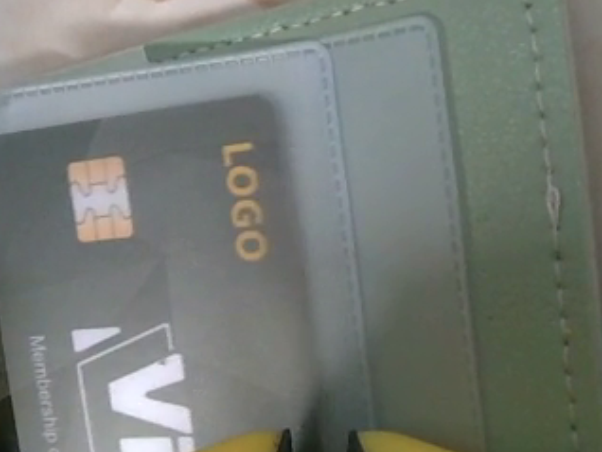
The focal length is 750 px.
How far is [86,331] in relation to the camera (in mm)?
106

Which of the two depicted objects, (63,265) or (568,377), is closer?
(568,377)

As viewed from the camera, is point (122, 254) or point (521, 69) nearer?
point (521, 69)

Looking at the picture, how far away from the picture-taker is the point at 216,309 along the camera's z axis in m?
0.098

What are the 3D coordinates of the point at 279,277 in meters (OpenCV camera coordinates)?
(-0.003, 0.006, 0.094)

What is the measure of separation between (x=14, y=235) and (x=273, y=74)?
4.8 centimetres

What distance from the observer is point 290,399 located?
9.5 cm

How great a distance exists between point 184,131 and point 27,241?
0.103ft

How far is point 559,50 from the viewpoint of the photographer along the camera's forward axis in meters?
0.077

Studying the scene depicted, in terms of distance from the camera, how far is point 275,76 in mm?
91

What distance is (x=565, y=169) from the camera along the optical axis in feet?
0.255

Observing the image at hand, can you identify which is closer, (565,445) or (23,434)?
(565,445)

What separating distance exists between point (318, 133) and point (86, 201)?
36 millimetres

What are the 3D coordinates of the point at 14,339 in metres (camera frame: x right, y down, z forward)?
(-0.042, 0.017, 0.111)

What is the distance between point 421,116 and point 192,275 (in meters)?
0.037

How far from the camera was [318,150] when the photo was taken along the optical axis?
0.090 meters

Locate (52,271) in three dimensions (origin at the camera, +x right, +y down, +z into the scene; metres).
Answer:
(-0.036, 0.006, 0.108)

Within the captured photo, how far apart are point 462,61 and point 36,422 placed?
7.9 centimetres

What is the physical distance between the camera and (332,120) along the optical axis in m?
0.089

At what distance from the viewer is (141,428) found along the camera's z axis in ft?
0.344
